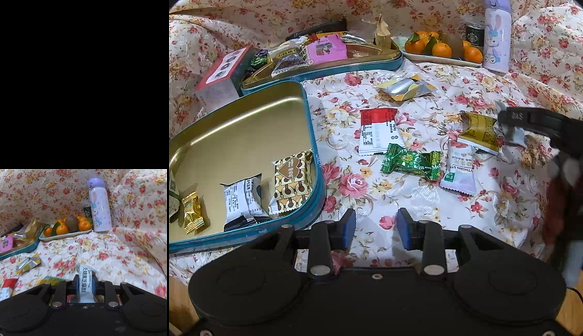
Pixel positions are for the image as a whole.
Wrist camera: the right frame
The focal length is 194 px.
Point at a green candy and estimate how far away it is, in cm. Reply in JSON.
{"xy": [411, 162], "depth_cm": 18.6}
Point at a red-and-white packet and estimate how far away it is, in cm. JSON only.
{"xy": [379, 132], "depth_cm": 21.2}
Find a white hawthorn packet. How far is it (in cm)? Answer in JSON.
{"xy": [460, 168], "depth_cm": 18.1}
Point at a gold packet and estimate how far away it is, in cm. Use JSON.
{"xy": [479, 132], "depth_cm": 19.8}
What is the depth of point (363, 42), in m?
0.301
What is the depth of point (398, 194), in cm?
18.0
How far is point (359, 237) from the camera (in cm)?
15.7
